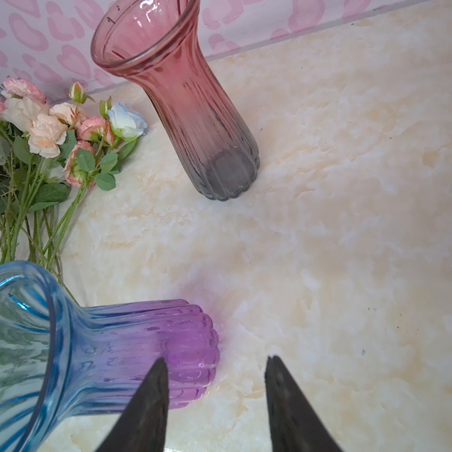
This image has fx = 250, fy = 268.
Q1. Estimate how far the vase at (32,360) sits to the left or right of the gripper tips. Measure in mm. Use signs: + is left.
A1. +120

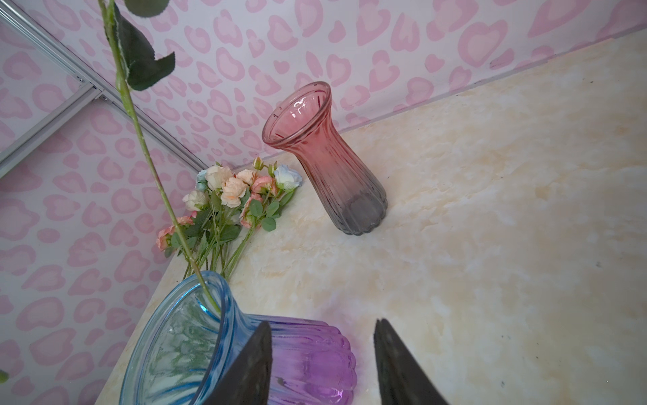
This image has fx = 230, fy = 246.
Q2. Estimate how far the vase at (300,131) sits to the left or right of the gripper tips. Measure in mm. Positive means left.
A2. +20

